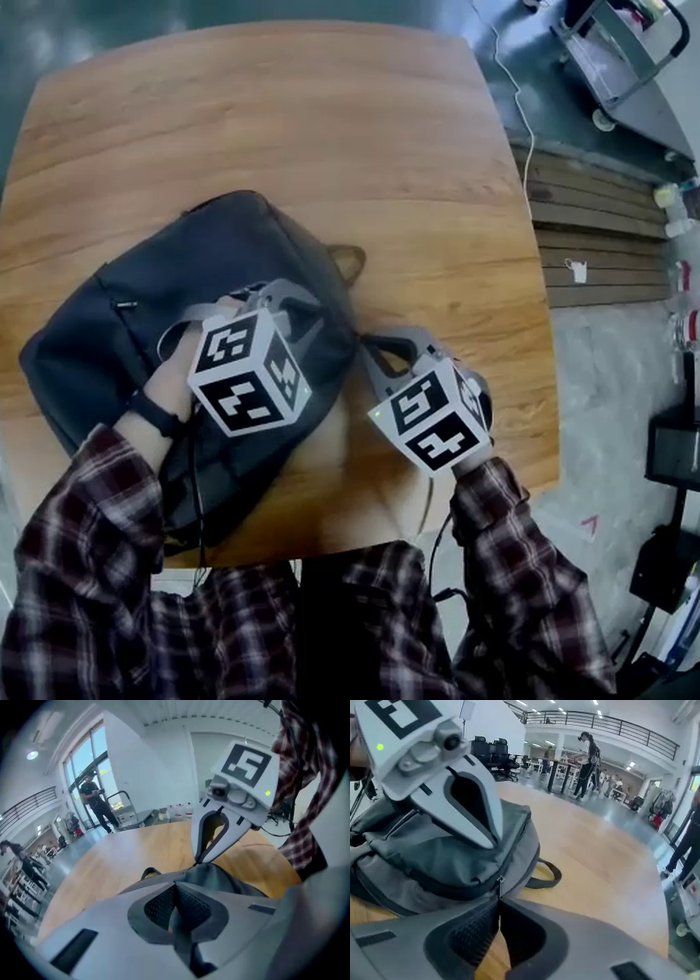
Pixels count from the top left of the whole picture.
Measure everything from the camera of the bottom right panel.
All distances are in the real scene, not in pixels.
- the spot at pixel <517, 789> distance from the spot at pixel <512, 762>: 115.8in.
- nearer item, the spot at pixel <427, 791> vs the spot at pixel <517, 789>: The spot at pixel <427, 791>.
- depth to the spot at pixel <444, 748>: 3.0in.
